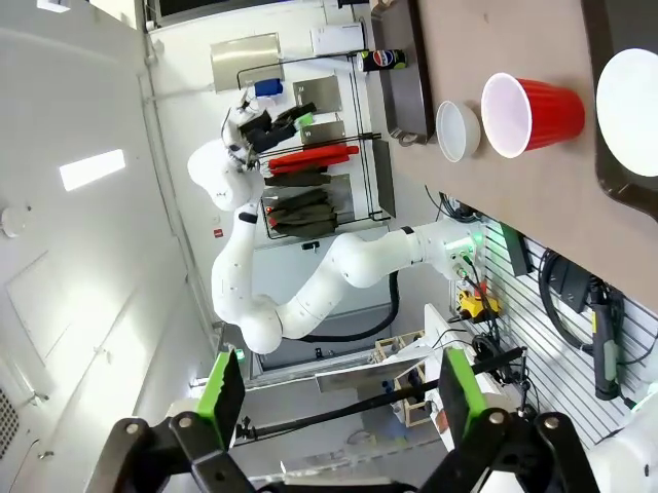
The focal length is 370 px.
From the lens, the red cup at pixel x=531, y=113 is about 32.5cm away.
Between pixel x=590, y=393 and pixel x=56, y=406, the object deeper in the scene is pixel x=56, y=406.
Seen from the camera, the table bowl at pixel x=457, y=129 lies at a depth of 63.8cm.
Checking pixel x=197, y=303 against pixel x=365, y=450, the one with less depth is pixel x=365, y=450.
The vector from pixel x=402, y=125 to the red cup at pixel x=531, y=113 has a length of 64.5cm.
